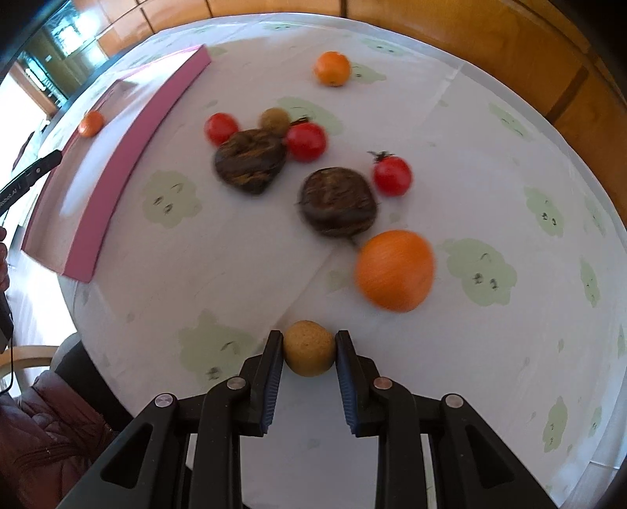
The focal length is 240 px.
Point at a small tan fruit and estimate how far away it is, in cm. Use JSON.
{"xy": [308, 343], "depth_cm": 10.6}
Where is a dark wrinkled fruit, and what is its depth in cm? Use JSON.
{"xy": [249, 161], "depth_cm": 13.1}
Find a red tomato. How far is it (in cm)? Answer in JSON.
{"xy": [220, 126], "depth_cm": 14.4}
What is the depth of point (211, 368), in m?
0.12
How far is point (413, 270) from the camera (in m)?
0.10
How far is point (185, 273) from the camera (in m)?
0.14
